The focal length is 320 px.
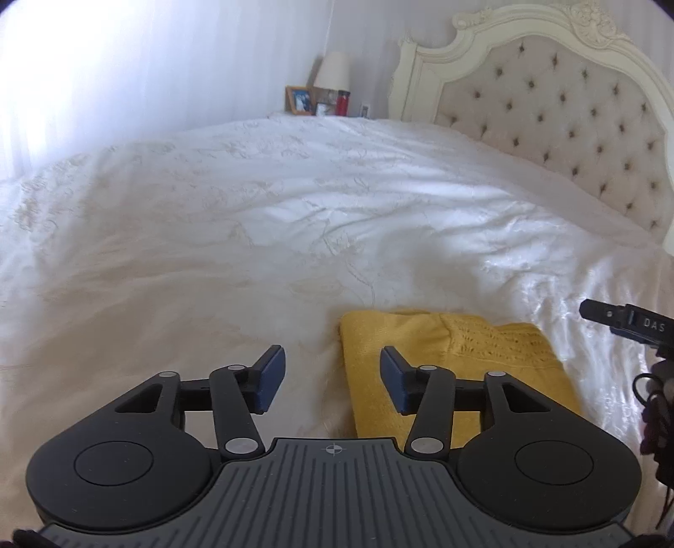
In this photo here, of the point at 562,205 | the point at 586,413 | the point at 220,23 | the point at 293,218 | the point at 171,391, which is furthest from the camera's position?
the point at 220,23

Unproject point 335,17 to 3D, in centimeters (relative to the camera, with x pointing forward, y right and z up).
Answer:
(144.2, 2.0, 164.0)

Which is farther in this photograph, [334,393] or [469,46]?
[469,46]

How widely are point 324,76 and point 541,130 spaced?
46.40 inches

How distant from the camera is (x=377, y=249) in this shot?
0.410 meters

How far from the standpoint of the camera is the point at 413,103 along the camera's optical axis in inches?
55.32

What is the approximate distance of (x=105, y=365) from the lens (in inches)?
7.78

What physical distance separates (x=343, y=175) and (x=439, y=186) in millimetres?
212

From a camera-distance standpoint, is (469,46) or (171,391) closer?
(171,391)

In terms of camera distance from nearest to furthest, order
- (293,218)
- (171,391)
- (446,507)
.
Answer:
(446,507), (171,391), (293,218)

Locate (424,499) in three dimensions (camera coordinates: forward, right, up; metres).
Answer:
(0.045, 0.017, -0.039)

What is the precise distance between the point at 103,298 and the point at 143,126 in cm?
122.2

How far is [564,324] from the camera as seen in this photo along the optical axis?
35.6 cm

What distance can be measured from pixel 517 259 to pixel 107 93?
1.463m

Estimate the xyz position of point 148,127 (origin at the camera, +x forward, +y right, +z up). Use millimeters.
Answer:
(1083, -804, 672)

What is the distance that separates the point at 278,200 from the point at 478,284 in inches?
12.21

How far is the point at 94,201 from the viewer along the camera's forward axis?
0.360 metres

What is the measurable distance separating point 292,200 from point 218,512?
45.0 centimetres

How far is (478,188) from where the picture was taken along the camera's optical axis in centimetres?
66.6

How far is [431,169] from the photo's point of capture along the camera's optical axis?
0.715 meters

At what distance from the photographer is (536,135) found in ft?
3.574

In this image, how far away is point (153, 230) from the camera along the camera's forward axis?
1.146ft

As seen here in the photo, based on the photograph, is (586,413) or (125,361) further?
(586,413)
